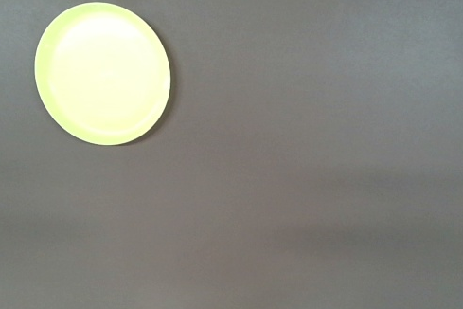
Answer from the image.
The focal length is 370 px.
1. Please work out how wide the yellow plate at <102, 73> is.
18.5 cm
